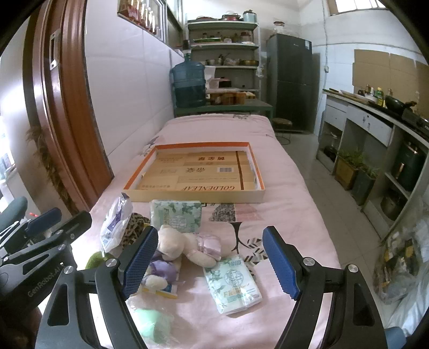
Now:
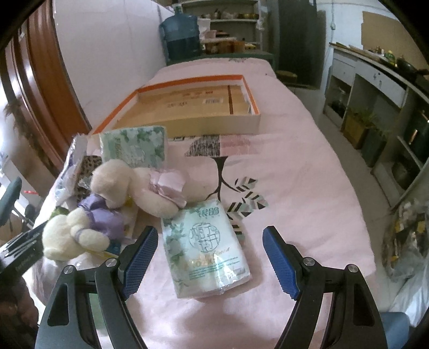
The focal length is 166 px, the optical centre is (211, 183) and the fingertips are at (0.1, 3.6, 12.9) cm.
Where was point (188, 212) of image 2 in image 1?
[222, 263]
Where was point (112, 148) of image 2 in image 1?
[162, 215]
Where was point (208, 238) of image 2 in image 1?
[236, 278]
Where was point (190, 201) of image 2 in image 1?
[222, 256]
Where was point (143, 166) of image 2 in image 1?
[187, 231]
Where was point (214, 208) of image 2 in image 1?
[238, 261]
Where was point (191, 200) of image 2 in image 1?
[223, 255]
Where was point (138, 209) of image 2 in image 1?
[184, 260]
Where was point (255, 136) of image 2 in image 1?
[260, 204]
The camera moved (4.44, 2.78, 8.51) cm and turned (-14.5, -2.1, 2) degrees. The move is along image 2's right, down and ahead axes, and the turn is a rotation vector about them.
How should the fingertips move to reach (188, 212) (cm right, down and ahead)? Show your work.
Same point in image 1: (222, 263)
Lens distortion: small
With the camera's turn undone = (222, 263) rotated by (14.5, 2.1, -2) degrees = (229, 216)
Shift in x = 229 − 188 = 41 px
Pixels from centre = 229 − 211 = 18 px
Depth = (focal length × move right − pixels from centre × move ahead) ÷ shift = (166 × 4.44 − 18 × 8.51) ÷ 41 = (737.04 − 153.18) ÷ 41 = 583.86 ÷ 41 = 14.2 cm
Right of the camera = (x − centre x) × depth ÷ focal length = (188 − 211) × 14.2 ÷ 166 = -2.0 cm
Down from the camera = (y − centre y) × depth ÷ focal length = (212 − 183) × 14.2 ÷ 166 = 2.5 cm
Offset = (right, down, depth) − fingertips = (-2.0, 2.5, 14.2) − (0.1, 3.6, 12.9) = (-2.1, -1.1, 1.3) cm
Between the fingers? no
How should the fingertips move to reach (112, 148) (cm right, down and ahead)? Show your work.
Same point in image 1: (162, 215)
Lens distortion: too large to triangulate
Depth ≈ 15.5 cm
Right of the camera ≈ -10.8 cm
Down from the camera ≈ -3.9 cm
Offset = (right, down, depth) − fingertips = (-10.8, -3.9, 15.5) − (0.1, 3.6, 12.9) = (-10.9, -7.5, 2.6) cm
Between the fingers? no
